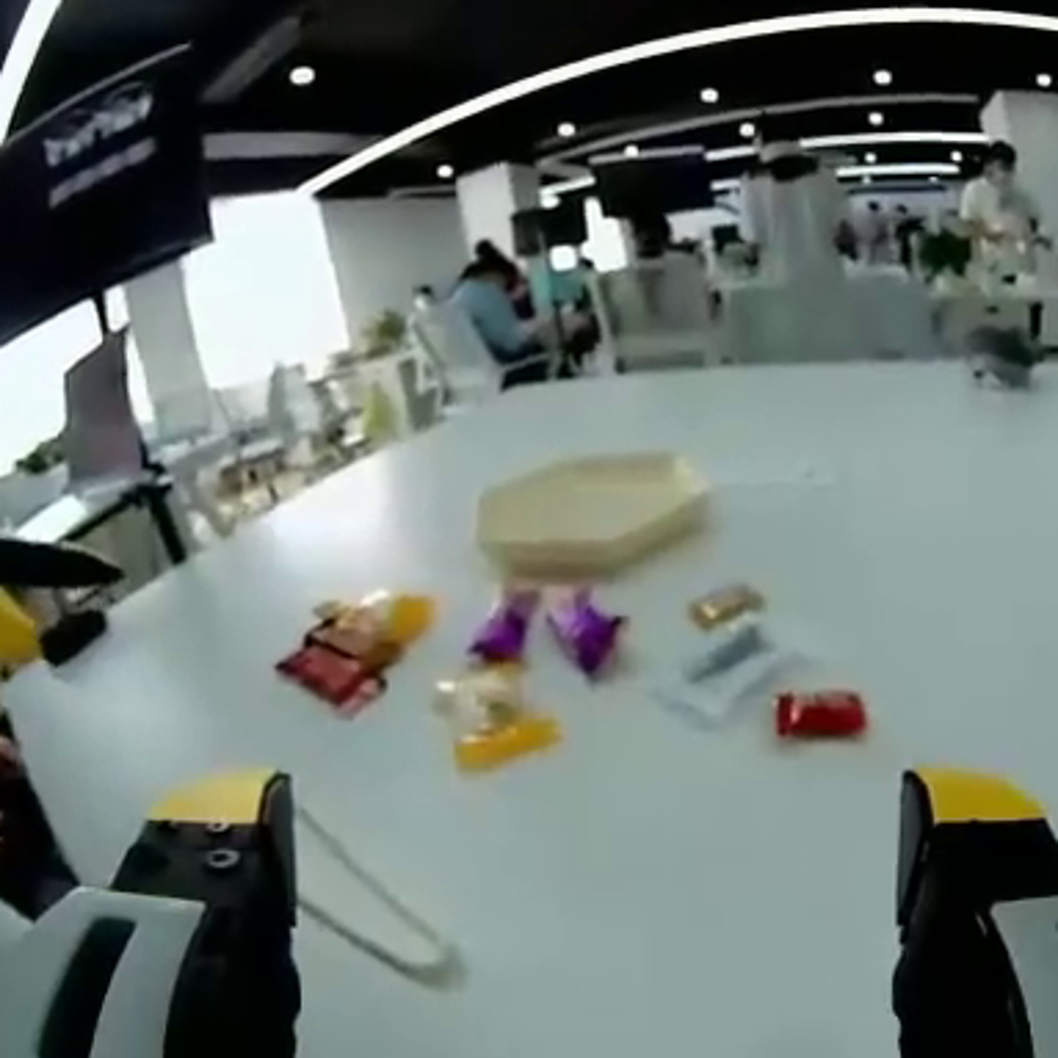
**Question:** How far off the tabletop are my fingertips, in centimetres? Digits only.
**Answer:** 10

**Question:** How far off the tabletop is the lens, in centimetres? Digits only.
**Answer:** 20

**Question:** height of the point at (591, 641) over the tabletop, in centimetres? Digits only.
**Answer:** 2

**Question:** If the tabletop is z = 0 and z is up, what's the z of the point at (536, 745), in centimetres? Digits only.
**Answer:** 0

